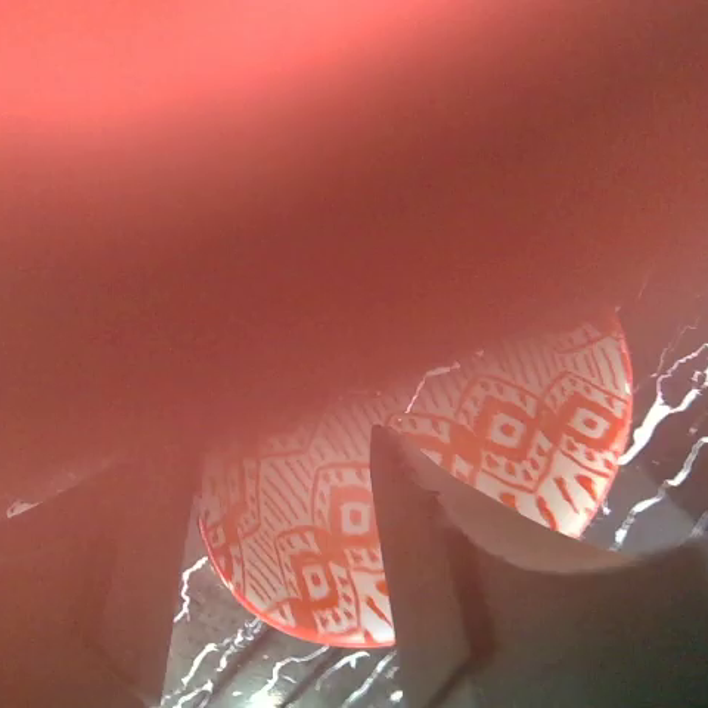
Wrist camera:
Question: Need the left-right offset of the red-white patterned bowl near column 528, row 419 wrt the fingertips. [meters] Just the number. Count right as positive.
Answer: 0.067

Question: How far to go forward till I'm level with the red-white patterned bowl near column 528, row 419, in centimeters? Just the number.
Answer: 0.8

